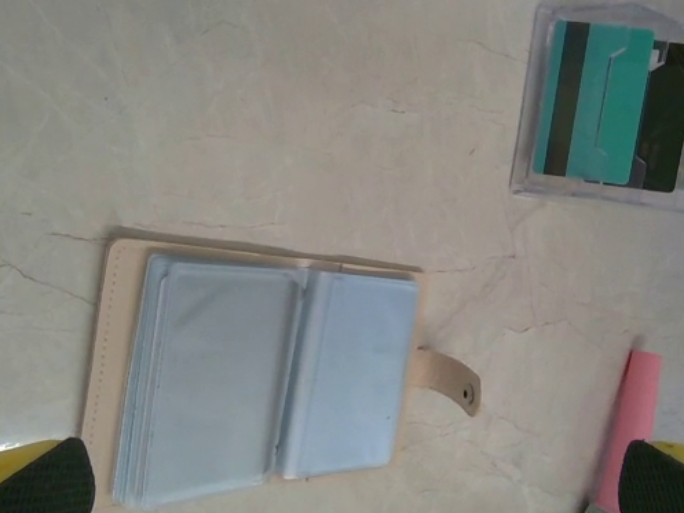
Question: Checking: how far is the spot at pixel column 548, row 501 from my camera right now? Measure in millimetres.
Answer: about 405 mm

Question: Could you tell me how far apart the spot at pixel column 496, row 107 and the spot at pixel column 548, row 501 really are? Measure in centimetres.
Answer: about 30 cm

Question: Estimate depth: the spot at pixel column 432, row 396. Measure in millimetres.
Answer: about 306 mm

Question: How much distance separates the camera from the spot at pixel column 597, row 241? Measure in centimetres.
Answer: about 38 cm

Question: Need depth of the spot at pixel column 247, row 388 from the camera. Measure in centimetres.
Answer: about 22 cm

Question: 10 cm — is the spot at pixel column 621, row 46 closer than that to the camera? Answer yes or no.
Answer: no

